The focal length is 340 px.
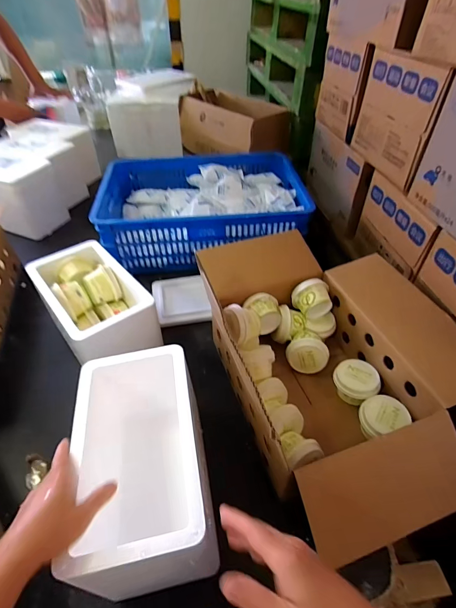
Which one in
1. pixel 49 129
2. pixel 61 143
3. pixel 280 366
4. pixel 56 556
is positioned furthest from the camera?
pixel 49 129

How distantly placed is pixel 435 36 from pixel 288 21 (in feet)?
3.075

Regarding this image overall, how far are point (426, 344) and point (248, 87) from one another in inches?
69.45

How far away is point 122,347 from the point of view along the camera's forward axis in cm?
62.6

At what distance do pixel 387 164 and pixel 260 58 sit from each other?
1238 millimetres

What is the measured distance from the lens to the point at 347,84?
91.5 cm

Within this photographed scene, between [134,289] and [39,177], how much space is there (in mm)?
626

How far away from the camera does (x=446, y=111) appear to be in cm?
60.3

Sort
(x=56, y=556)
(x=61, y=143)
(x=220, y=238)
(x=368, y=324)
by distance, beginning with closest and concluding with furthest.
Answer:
1. (x=56, y=556)
2. (x=368, y=324)
3. (x=220, y=238)
4. (x=61, y=143)

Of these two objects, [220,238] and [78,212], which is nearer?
[220,238]

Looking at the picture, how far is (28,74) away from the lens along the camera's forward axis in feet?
5.304

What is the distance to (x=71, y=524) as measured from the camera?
36.2 centimetres

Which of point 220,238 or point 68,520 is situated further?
point 220,238

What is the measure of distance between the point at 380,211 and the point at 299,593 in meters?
0.795

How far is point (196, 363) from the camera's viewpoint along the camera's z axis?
761mm

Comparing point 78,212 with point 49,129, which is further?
point 49,129

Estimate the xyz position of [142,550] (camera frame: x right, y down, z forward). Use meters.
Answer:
(-0.090, 0.260, 0.353)

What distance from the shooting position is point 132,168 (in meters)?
1.169

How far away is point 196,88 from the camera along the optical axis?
4.576 feet

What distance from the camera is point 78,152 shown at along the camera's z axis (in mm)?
1212

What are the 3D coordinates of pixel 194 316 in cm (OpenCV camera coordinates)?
(-8.3, 3.1, 83.3)

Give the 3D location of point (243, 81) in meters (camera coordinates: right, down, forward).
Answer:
(0.085, -1.224, 1.841)

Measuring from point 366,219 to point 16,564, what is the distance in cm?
94.0
